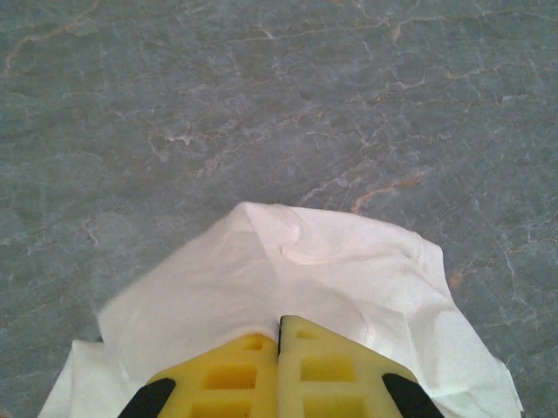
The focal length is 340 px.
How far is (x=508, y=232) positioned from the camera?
33.3 cm

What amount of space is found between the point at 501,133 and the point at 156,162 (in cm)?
34.8

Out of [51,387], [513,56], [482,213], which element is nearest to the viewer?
[51,387]

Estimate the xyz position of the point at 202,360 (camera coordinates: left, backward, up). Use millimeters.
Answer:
(15, -70, -31)

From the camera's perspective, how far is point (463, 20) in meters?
0.381

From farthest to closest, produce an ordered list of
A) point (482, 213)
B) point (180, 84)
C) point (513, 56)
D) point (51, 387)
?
point (513, 56) > point (482, 213) > point (180, 84) > point (51, 387)

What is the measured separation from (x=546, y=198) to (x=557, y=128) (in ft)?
0.281

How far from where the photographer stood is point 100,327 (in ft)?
0.835

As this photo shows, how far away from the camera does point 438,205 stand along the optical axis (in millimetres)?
327

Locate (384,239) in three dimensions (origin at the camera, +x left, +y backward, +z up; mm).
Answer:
(-89, -278, -24)

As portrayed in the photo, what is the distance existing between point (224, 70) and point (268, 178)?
0.112 meters

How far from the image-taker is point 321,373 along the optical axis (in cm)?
6.9

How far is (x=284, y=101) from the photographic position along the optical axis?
0.324m

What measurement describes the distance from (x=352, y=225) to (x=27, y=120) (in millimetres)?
282

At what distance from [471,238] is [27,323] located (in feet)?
1.256

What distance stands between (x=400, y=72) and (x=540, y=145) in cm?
17.1

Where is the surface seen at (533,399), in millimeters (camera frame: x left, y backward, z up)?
(-229, -302, -168)

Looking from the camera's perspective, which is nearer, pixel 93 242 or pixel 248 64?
pixel 93 242

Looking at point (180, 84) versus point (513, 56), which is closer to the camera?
point (180, 84)

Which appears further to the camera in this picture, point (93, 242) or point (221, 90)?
point (221, 90)

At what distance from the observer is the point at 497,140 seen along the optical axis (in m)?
0.354

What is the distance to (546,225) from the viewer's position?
342mm

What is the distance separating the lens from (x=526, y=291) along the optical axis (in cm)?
32.3
